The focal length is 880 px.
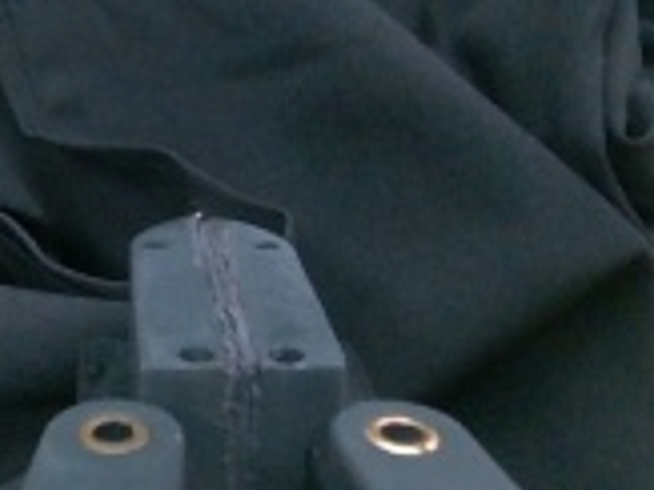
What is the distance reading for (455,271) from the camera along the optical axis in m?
0.168

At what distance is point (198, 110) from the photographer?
0.180 meters

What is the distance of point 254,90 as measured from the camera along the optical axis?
180 mm

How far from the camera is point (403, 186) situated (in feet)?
0.570

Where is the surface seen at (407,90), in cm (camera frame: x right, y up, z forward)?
(1.4, 3.0, 17.6)

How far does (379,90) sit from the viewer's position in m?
0.177

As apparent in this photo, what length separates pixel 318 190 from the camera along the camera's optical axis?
17.6 centimetres

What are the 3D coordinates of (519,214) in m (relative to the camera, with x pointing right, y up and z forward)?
(0.033, 0.005, 0.169)

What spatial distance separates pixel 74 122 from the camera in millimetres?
178

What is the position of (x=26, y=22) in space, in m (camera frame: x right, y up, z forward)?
(-0.065, 0.048, 0.180)

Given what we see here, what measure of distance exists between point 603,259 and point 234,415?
9.9 centimetres

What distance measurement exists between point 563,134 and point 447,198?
0.033 m

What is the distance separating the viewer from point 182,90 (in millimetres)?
180

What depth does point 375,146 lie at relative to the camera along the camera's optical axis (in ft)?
0.577

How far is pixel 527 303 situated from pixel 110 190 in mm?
82
